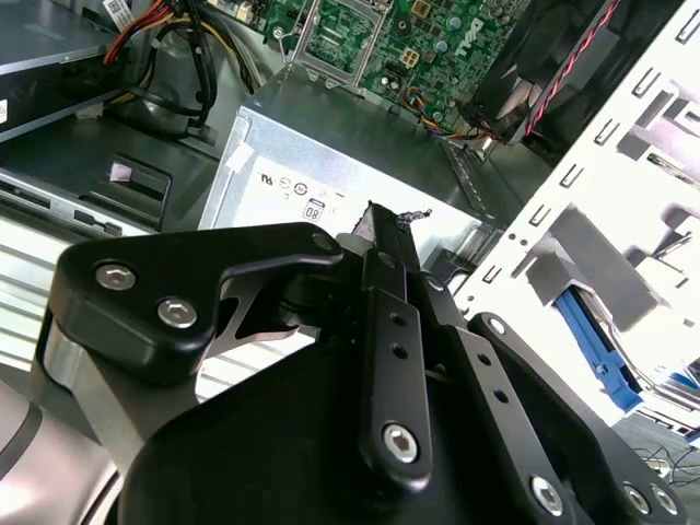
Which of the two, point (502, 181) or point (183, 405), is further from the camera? point (502, 181)
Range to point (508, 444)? 6.8 cm
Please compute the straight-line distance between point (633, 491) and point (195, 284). 8.6 cm
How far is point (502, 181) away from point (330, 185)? 11.6 cm
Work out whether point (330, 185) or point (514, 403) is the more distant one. point (330, 185)
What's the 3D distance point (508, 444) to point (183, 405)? 5.2 cm
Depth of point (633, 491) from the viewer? 7.5 cm
